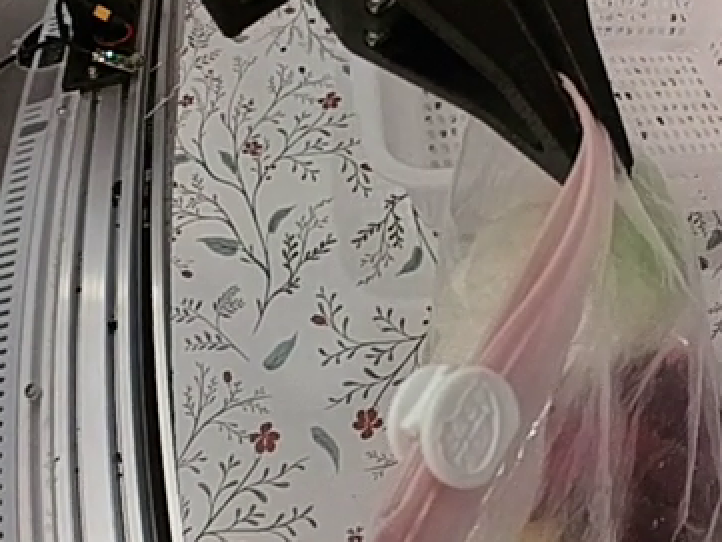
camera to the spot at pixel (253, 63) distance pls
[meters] 0.594 meters
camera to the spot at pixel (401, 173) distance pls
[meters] 0.371 meters
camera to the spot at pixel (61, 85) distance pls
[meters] 0.605 meters
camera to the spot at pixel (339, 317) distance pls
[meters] 0.445 meters
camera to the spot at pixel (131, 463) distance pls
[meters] 0.401 meters
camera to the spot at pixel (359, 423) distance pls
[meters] 0.404 meters
